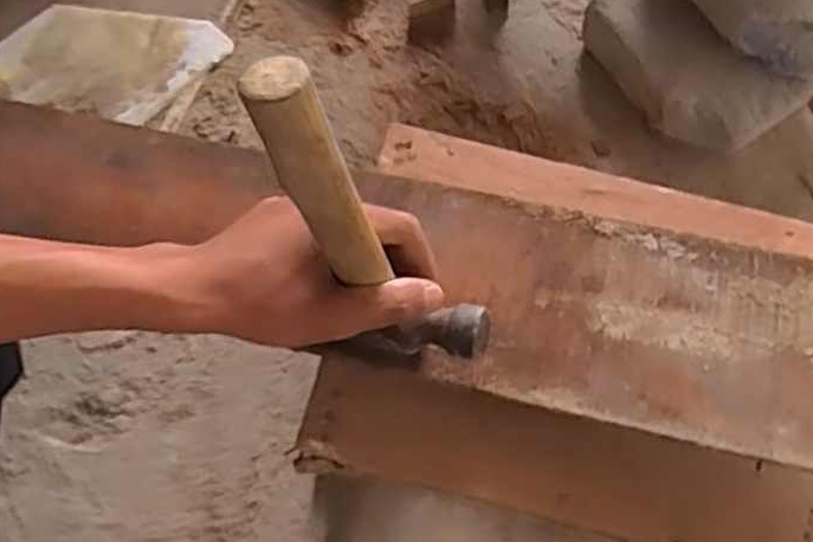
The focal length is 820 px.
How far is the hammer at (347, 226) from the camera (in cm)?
39.4
